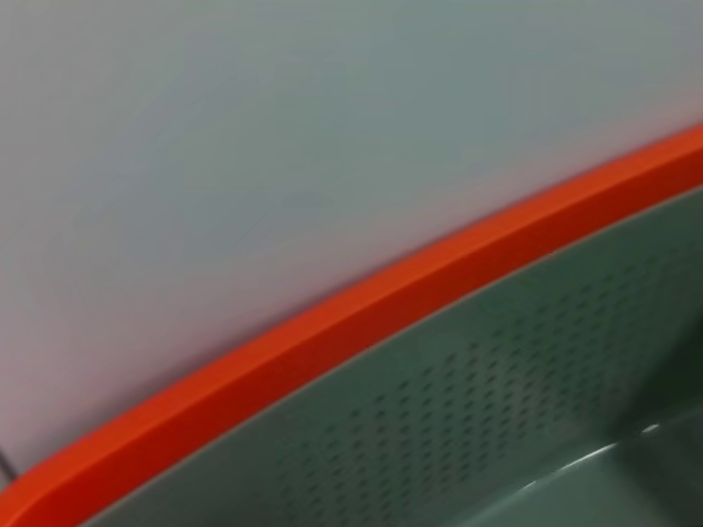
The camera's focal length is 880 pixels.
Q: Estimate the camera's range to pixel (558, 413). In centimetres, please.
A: 38.2 cm
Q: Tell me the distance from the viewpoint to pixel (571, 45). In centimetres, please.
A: 25.4 cm
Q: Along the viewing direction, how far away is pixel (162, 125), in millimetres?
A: 219 mm
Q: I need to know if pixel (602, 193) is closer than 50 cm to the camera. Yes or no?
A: Yes
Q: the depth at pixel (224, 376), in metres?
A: 0.245 m
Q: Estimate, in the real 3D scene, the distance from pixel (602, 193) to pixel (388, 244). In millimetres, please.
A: 71 mm
